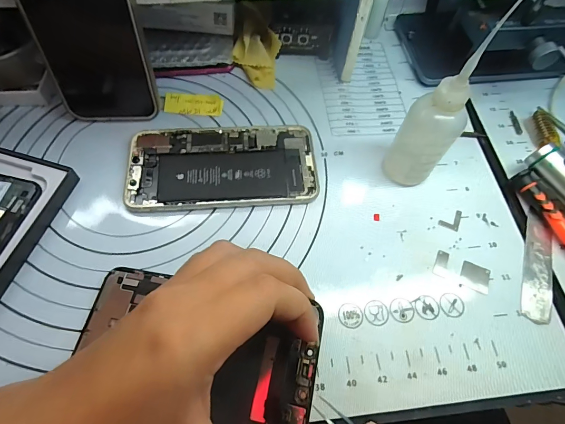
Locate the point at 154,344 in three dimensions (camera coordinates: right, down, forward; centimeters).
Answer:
(-5.2, 5.3, 13.8)

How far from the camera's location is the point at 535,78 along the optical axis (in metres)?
0.341

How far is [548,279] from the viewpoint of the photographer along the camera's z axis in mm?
247

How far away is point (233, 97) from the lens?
31.6 cm

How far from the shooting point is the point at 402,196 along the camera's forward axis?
276 mm

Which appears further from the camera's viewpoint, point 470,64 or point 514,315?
point 514,315

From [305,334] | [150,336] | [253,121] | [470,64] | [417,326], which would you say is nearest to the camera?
[150,336]

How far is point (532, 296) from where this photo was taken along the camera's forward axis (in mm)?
243

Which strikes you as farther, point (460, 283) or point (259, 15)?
point (259, 15)

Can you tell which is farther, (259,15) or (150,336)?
(259,15)

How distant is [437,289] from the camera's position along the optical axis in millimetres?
242

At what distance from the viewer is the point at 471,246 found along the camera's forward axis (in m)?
0.258

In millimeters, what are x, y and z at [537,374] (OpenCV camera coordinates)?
(161, 103, 217)

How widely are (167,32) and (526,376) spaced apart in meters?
0.393

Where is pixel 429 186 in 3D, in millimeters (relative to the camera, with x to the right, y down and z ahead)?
(121, -21, 281)

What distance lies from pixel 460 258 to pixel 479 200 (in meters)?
0.057

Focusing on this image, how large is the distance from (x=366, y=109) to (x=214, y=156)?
14.7 centimetres

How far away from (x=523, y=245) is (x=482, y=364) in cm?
9.9

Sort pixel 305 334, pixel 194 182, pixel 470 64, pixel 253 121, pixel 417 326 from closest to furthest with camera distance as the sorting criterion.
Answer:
pixel 305 334 < pixel 470 64 < pixel 417 326 < pixel 194 182 < pixel 253 121

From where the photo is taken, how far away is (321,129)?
0.303 m

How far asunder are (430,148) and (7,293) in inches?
11.95

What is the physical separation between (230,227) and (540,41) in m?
0.297

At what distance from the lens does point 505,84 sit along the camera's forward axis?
337 millimetres
